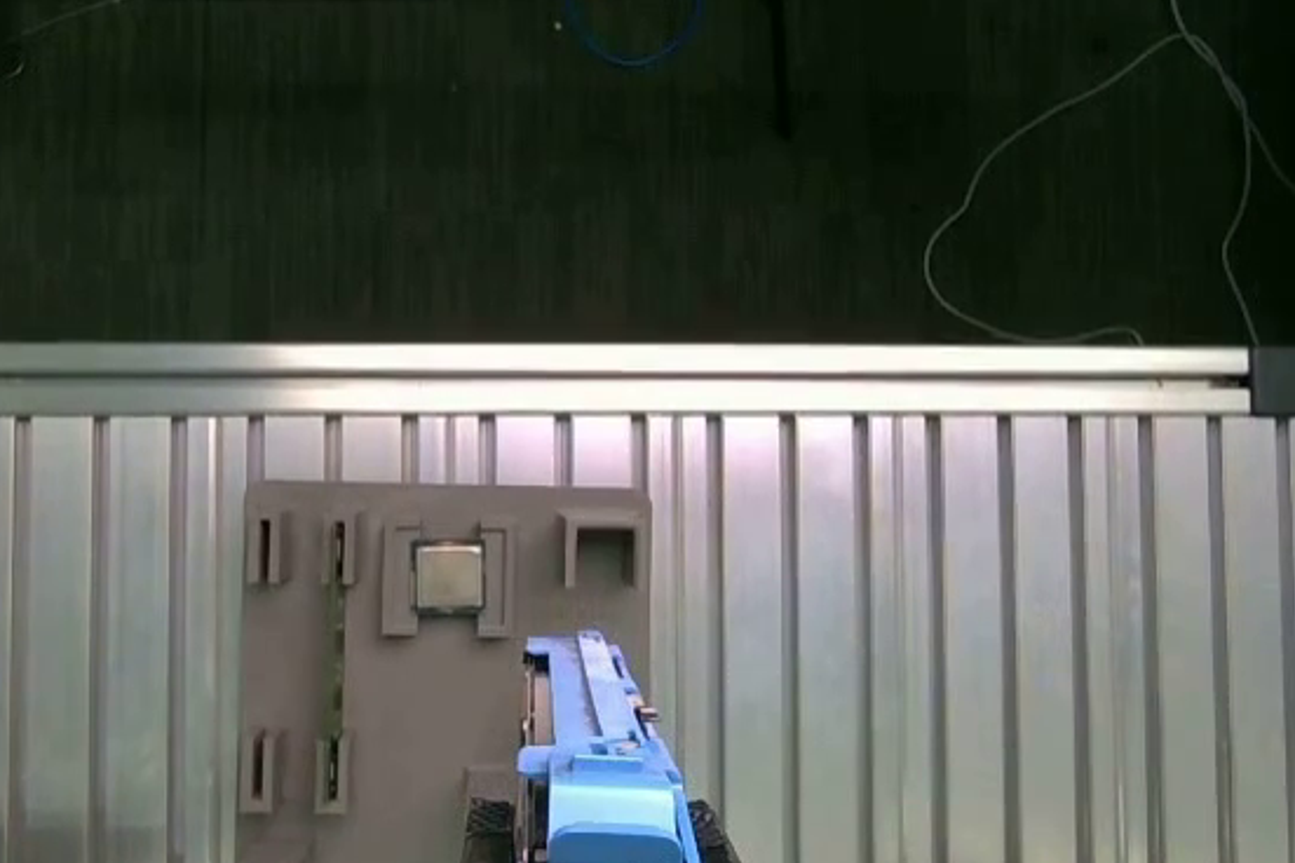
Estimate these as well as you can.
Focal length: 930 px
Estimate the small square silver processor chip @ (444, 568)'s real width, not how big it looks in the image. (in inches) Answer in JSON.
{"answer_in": 1.3}
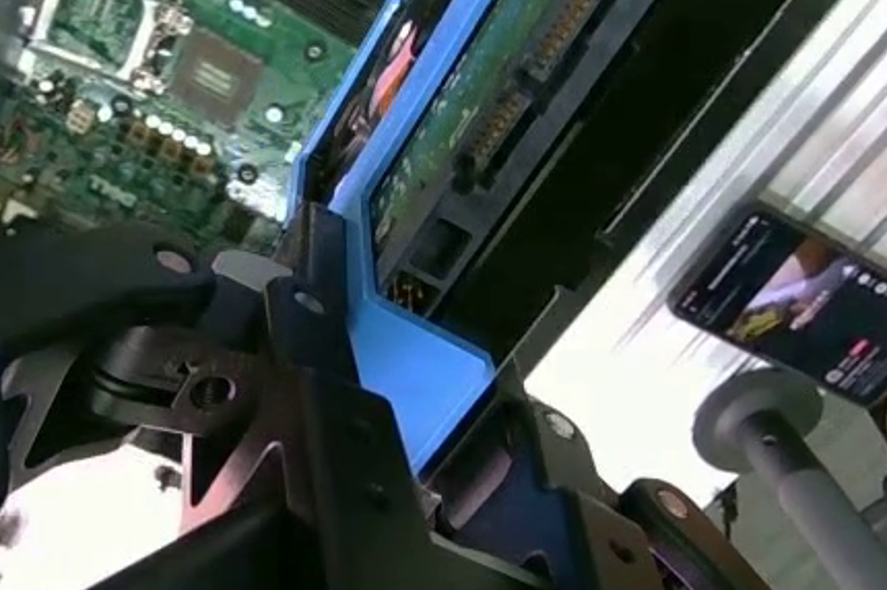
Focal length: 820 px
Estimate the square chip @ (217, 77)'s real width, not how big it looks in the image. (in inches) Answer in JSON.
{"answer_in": 1.6}
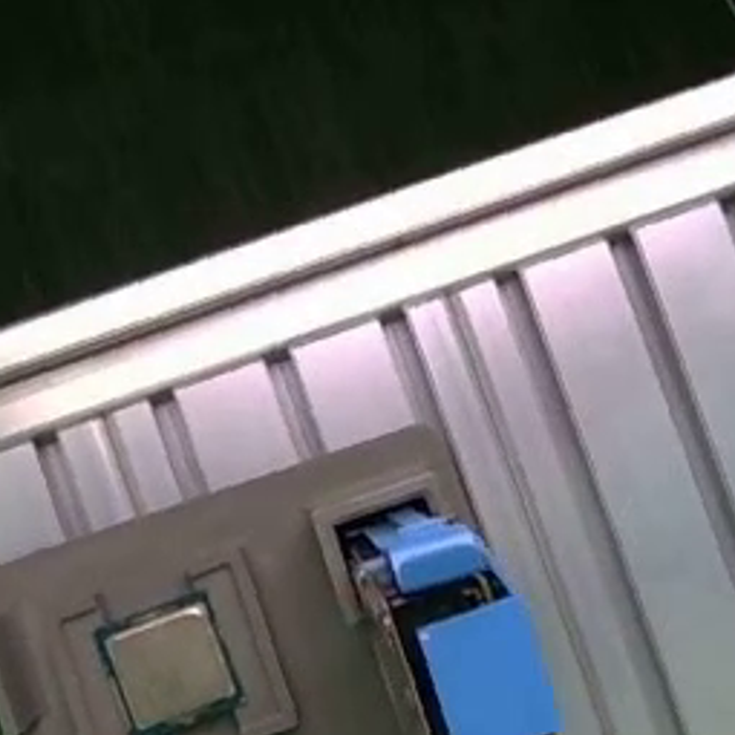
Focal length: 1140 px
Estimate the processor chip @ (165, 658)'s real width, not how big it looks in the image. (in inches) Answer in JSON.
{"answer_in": 1.3}
